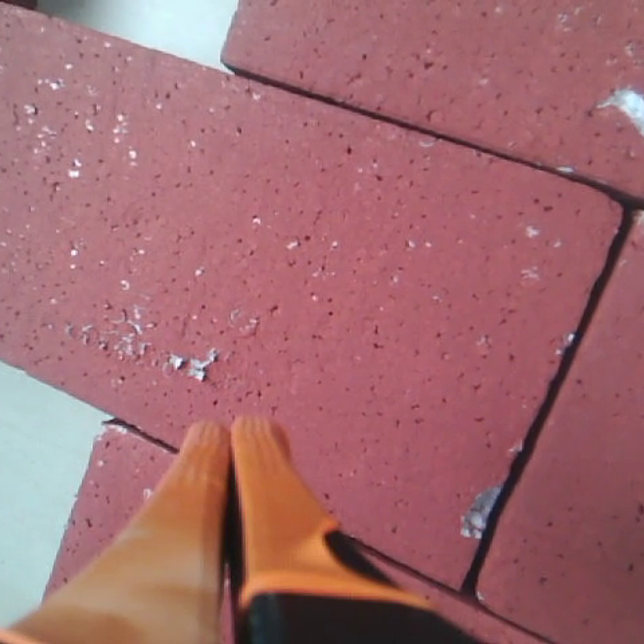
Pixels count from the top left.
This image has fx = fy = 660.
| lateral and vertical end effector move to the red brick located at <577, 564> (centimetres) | 9.3 to the right and 6.0 down |
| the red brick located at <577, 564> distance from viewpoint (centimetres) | 18.1 |
